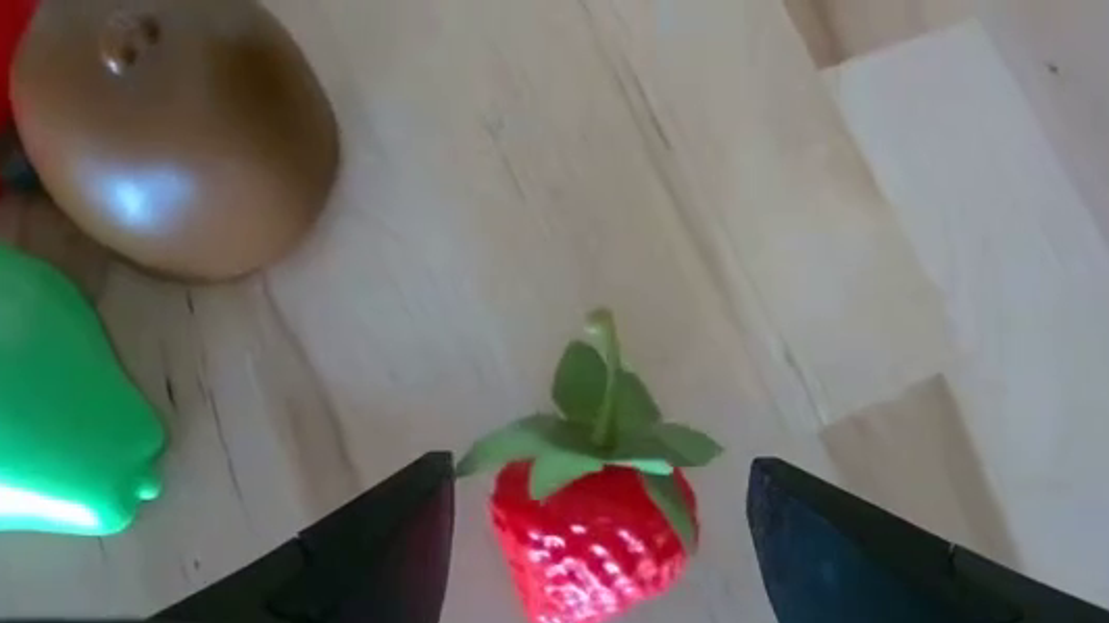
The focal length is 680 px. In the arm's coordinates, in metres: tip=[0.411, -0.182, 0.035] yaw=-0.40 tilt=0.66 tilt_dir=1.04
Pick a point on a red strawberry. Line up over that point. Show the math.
Red strawberry: at (593, 540)
Going straight down, the gripper lands at: (606, 498)
Gap right in the image ≈ -0.004 m
Gap up in the image ≈ -0.007 m
Image right, in the arm's axes = (cos(yaw), sin(yaw)) = (cos(-0.40), sin(-0.40)) = (0.921, -0.389)
Image up, in the arm's axes = (-sin(yaw), cos(yaw)) = (0.389, 0.921)
Move = gap right × image right + gap up × image up = -0.004 × (0.921, -0.389) + (-0.007) × (0.389, 0.921) = (-0.006, -0.005) m
Goal = tip + move = (0.411, -0.182) + (-0.006, -0.005) = (0.405, -0.187) m
Distance to move = √((-0.006)² + (-0.005)²) = 0.008 m
Lined up before the move (within 0.02 m)? 0.008 < 0.02, so yes
